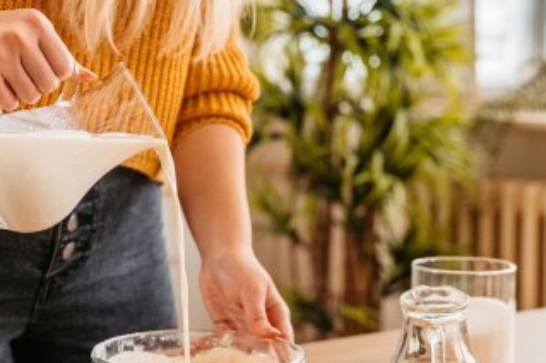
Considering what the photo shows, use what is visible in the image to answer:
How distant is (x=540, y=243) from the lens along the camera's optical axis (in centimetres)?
299

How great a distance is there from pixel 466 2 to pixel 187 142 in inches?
76.8

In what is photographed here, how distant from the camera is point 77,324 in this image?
50.3 inches

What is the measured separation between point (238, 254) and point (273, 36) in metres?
1.82

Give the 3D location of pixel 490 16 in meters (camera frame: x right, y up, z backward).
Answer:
(0.56, 0.43, -3.41)

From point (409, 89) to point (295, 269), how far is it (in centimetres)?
78

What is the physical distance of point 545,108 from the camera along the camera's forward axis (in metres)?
3.10

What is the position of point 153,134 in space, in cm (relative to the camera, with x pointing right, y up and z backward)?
(-9, 4, -101)

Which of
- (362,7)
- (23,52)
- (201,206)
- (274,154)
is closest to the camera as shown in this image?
(23,52)

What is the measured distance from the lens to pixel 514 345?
4.28ft

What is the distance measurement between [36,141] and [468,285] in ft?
1.52

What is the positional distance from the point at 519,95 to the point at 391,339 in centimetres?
177

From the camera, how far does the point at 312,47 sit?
309cm

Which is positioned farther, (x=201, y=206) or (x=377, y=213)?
(x=377, y=213)

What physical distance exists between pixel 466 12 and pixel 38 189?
236 cm

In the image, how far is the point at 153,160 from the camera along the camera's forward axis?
130 centimetres

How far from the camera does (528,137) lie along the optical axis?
10.2 feet

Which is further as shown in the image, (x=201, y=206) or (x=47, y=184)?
(x=201, y=206)

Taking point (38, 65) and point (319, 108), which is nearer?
point (38, 65)

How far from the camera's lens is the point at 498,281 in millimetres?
1219

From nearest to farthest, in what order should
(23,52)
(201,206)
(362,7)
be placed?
(23,52)
(201,206)
(362,7)

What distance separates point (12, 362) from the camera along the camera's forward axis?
127 centimetres

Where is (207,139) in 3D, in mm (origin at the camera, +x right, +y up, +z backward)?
(-68, 44, -1350)
